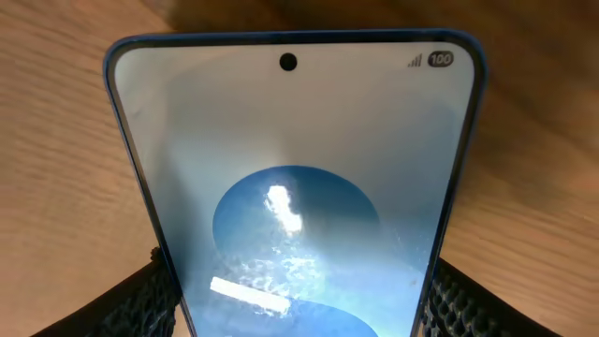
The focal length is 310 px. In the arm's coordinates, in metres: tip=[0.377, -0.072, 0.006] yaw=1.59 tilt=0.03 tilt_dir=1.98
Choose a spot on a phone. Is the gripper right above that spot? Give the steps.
Phone: pixel (296, 130)
Spot straight below the gripper: (298, 276)
Gap right in the image ≈ -0.001 m
Gap up in the image ≈ 0.053 m
Image right, in the arm's axes = (cos(yaw), sin(yaw)) = (cos(1.59), sin(1.59)) = (-0.019, 1.000)
Image up, in the arm's axes = (-sin(yaw), cos(yaw)) = (-1.000, -0.019)
Move = gap right × image right + gap up × image up = -0.001 × (-0.019, 1.000) + 0.053 × (-1.000, -0.019) = (-0.053, -0.002) m
New position = tip + move = (0.377, -0.072) + (-0.053, -0.002) = (0.324, -0.074) m
Distance to move = √((-0.053)² + (-0.002)²) = 0.053 m
Lined up (within 0.02 m)? 0.053 ≥ 0.02, so no
